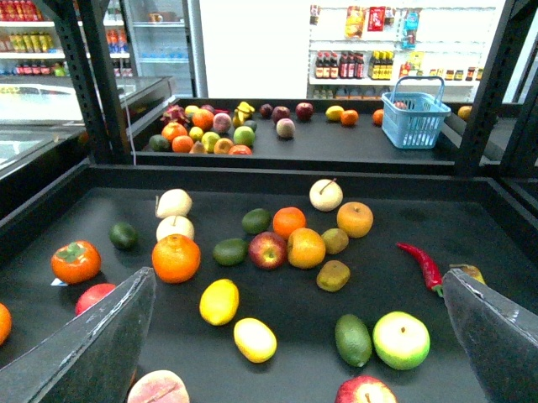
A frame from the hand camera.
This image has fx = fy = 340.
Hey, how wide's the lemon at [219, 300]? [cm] 8.0 cm
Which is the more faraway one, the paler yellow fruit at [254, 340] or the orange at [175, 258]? the orange
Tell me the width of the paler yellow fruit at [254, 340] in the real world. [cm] 7.9 cm
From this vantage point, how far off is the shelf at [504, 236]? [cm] 81.6 cm
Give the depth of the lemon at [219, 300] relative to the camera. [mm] 580 mm
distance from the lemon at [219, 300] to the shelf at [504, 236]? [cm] 71.2 cm
